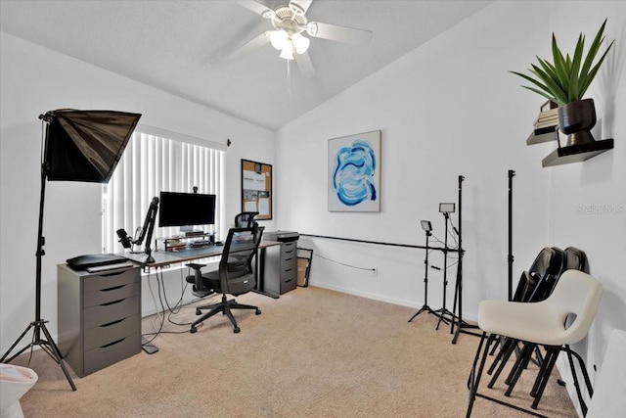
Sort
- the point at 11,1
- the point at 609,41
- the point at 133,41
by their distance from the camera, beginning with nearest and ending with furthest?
the point at 609,41 < the point at 11,1 < the point at 133,41

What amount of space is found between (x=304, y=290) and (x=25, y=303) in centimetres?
288

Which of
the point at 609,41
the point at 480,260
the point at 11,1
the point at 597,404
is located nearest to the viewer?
the point at 597,404

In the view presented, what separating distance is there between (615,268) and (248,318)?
9.44ft

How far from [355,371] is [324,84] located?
3246 mm

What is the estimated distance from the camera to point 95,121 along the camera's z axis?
2.11m

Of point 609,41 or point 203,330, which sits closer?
point 609,41

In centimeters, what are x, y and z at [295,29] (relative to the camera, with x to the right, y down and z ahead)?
(-13, -140, 217)

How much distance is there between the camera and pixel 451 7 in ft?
8.95

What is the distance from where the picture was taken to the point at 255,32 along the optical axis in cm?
254

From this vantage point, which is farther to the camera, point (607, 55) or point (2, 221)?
point (2, 221)

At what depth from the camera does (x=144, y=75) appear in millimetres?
2840

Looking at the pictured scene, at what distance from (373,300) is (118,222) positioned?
307 cm

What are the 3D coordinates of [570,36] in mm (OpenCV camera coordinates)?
(1860, -1242, 1996)

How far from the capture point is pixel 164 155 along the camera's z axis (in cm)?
322

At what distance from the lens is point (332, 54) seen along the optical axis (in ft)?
10.1

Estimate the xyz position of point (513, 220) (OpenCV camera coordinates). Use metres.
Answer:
(1.96, 0.11, 2.71)

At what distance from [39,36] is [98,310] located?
2.22 metres

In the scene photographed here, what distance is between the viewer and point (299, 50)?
2.28 metres

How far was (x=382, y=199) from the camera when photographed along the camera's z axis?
3.56m

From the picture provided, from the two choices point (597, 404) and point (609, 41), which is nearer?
point (597, 404)

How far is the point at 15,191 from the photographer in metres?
2.21

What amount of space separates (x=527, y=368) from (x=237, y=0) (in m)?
3.36
